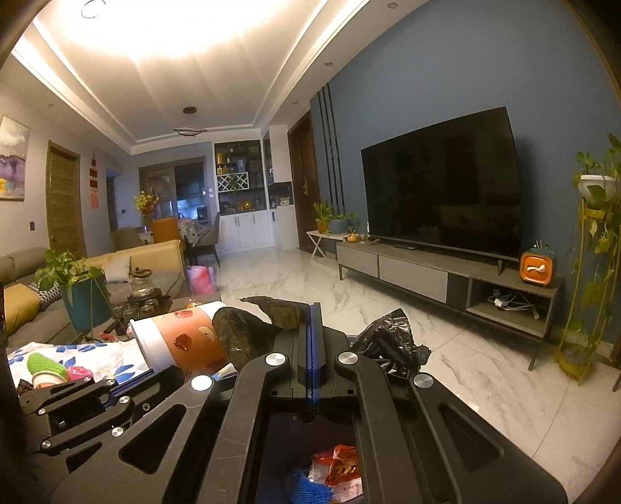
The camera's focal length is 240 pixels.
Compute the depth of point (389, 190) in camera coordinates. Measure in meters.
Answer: 1.826
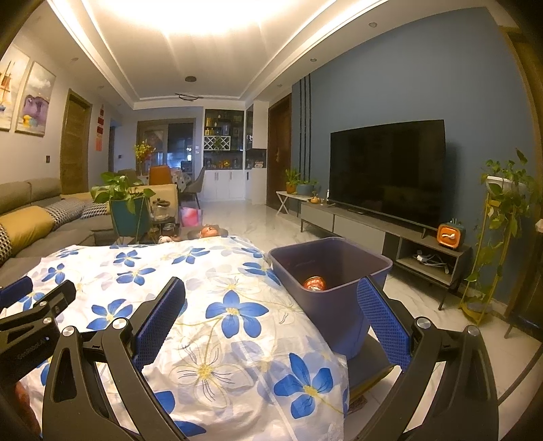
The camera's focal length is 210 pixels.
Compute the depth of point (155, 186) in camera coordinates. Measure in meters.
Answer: 2.099
